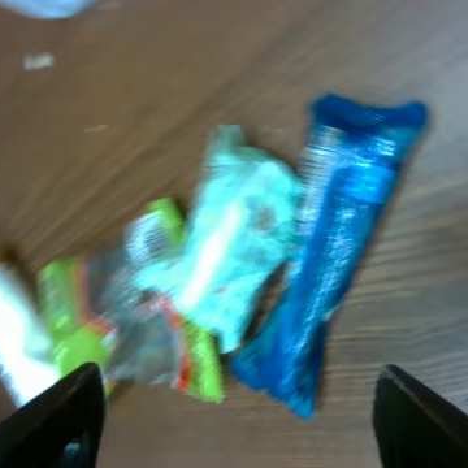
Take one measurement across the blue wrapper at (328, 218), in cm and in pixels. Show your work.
Physical size ≈ 17.1 cm
Edges: (262, 389), (371, 108)
Size in the image = sqrt((371 - 262)^2 + (389 - 108)^2) = 301 px
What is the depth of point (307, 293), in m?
0.219
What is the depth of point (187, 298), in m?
0.259
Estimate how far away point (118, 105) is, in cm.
32.2
